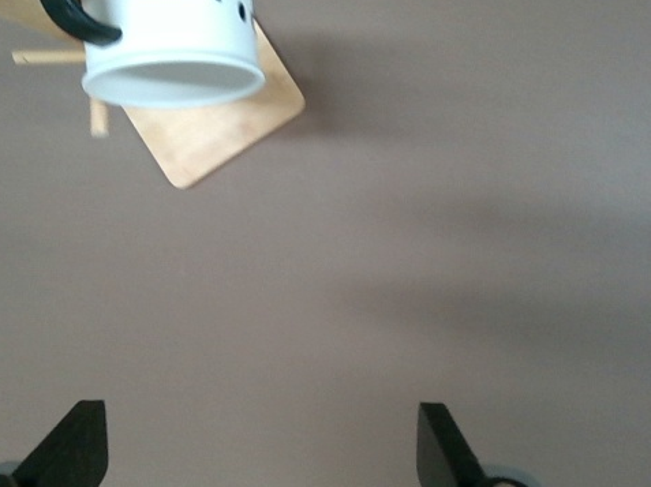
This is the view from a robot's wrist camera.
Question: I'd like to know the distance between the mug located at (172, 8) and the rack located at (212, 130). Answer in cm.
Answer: 29.2 centimeters

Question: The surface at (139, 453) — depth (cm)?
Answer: 59.5 centimeters

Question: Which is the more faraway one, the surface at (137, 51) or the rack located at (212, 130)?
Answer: The rack located at (212, 130)

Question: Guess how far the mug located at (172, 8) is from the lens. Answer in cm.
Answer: 23.6 centimeters

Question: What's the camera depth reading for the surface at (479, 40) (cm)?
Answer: 50.6 centimeters

